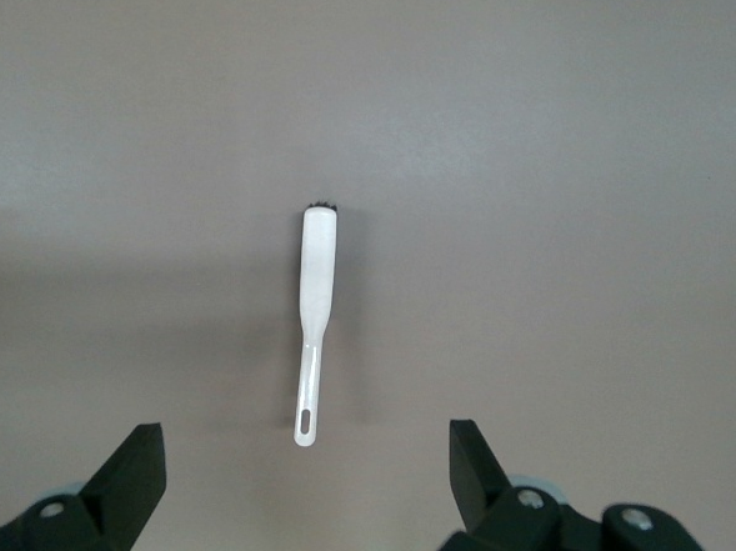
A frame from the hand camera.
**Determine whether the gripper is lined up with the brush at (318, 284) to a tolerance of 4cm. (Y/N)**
Y.

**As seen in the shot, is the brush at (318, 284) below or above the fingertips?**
Above.

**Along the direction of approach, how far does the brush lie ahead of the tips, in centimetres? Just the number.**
40

